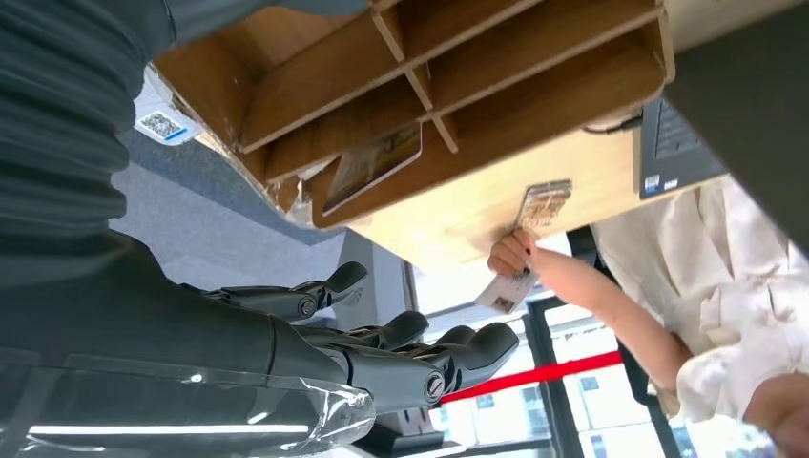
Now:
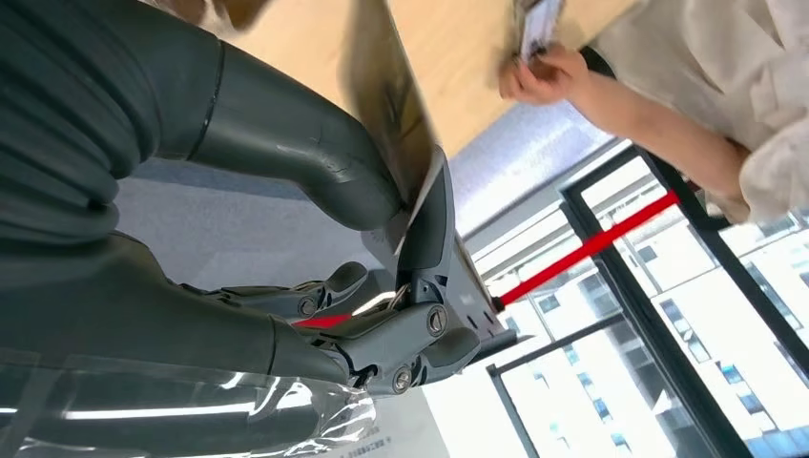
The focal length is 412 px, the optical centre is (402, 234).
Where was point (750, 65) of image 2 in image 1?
[706, 281]
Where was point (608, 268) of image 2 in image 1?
[549, 393]
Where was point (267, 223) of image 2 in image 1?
[245, 244]
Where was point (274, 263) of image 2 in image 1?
[235, 282]
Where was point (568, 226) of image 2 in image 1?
[523, 336]
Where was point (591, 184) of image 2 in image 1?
[556, 306]
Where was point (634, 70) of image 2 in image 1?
[615, 246]
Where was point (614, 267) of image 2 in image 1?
[555, 393]
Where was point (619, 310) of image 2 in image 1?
[548, 435]
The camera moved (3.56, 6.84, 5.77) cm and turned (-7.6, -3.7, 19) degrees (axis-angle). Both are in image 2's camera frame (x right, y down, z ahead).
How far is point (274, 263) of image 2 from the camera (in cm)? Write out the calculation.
In image 1: (235, 282)
Lens distortion: small
Corrected for the turn = (235, 282) rotated by (7.6, 3.7, -19) degrees = (282, 273)
Parallax in y = 273 − 263 = 10 px
Pixels from centre = 273 − 234 = 39 px
Depth = (focal length × move down − pixels from centre × move ahead) ÷ parallax = (412 × 6.84 − 39 × 5.77) ÷ 10 = (2818.08 − 225.03) ÷ 10 = 2593.05 ÷ 10 = 259.3 cm
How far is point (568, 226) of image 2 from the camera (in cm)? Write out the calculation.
In image 1: (523, 336)
Lens distortion: small
Corrected for the turn = (523, 336) rotated by (7.6, 3.7, -19) degrees = (568, 233)
Parallax in y = 233 − 226 = 7 px, too small to triangulate
Depth by eye ≈ 377.9 cm
